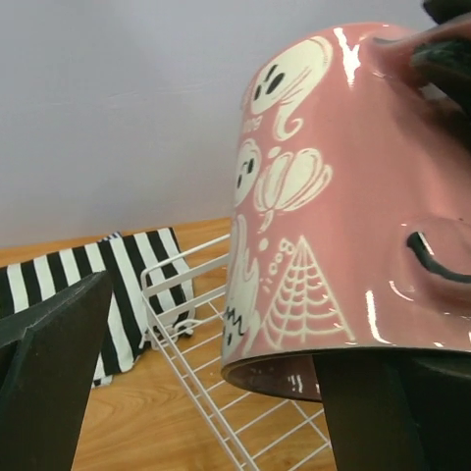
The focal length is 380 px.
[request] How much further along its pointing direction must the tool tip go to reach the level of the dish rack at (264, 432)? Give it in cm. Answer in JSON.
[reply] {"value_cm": 2.3}
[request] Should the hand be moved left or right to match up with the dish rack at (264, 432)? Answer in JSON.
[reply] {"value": "right"}
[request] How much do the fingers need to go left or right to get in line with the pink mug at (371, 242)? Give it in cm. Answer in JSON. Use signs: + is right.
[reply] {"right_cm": 3.8}
